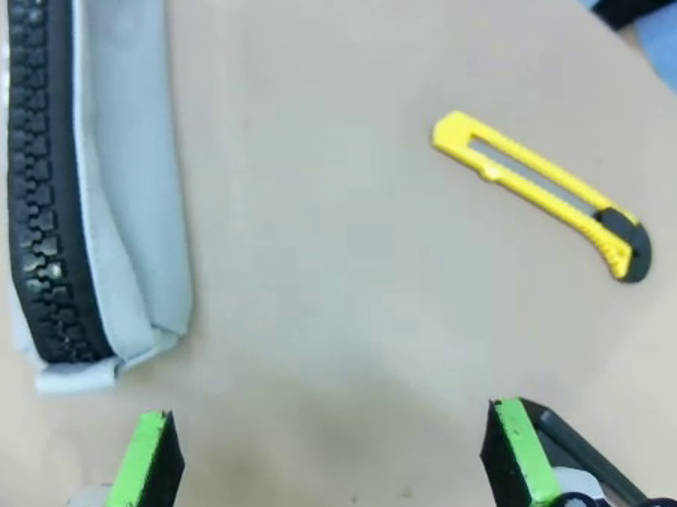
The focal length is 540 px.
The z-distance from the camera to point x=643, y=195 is thirty centimetres.
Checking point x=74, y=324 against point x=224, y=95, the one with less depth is point x=74, y=324.
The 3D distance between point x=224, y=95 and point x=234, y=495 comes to nineteen centimetres.
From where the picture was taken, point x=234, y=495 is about twenty-three centimetres away.
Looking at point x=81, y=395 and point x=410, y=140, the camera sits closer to point x=81, y=395.
